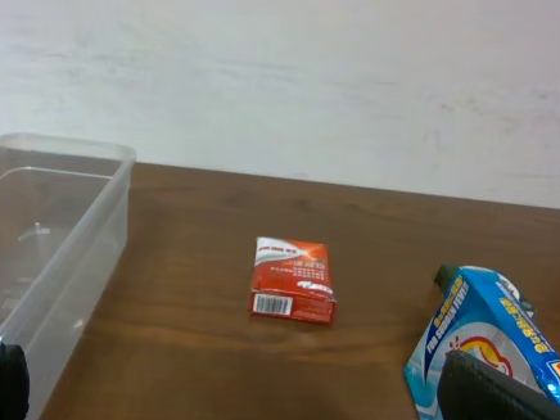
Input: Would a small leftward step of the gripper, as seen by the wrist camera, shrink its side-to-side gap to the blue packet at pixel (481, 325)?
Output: no
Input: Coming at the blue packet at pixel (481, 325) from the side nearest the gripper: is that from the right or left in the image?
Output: left
